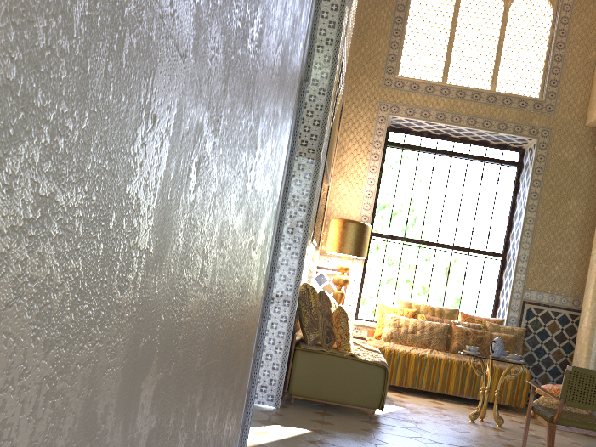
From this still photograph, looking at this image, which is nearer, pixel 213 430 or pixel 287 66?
pixel 213 430

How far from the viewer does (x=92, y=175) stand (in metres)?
1.67

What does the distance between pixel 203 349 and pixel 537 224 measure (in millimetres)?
11762

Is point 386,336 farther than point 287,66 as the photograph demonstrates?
Yes

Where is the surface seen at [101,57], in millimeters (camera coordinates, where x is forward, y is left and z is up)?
(1630, 412, 346)

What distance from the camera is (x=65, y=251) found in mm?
1574

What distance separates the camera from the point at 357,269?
559 inches

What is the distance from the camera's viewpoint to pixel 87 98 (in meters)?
1.59

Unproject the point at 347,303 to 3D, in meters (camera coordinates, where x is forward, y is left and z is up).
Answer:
(14.14, -0.93, -1.52)

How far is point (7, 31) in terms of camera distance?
47.8 inches

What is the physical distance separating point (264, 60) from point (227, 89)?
892mm

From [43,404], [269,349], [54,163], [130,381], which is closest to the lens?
[54,163]

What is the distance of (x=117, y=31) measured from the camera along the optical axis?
1706mm

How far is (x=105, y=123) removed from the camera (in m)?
1.71

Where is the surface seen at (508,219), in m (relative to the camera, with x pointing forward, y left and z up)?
(15.06, -4.22, 0.07)

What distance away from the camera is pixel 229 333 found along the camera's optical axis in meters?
4.14

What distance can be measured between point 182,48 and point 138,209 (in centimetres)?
52

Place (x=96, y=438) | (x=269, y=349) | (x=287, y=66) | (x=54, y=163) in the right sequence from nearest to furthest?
(x=54, y=163)
(x=96, y=438)
(x=287, y=66)
(x=269, y=349)

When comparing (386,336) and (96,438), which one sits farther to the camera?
(386,336)

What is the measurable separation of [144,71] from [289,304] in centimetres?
742

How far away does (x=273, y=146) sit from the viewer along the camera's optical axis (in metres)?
4.74

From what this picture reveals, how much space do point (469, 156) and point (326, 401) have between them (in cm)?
738

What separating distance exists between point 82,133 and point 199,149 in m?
1.11
